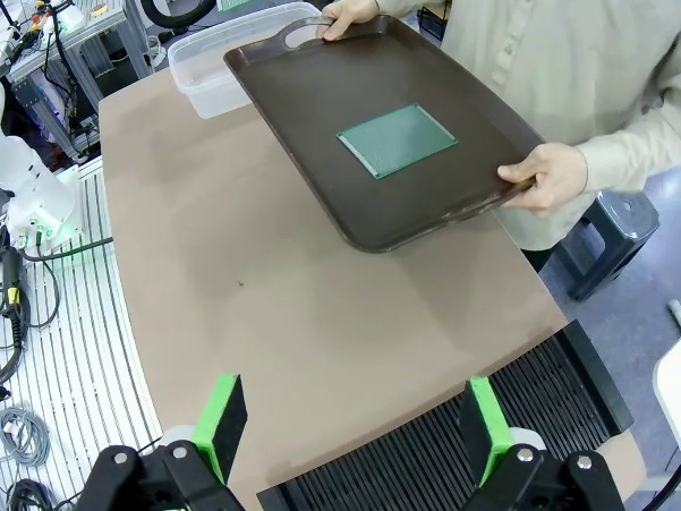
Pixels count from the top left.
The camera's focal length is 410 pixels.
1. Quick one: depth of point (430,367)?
0.527 m.
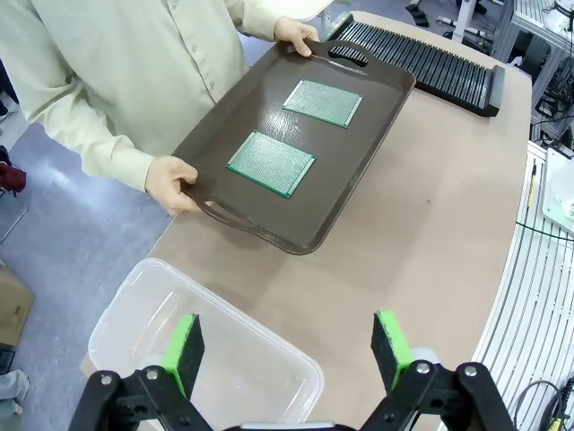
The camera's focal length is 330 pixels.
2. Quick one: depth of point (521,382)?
0.506 m.
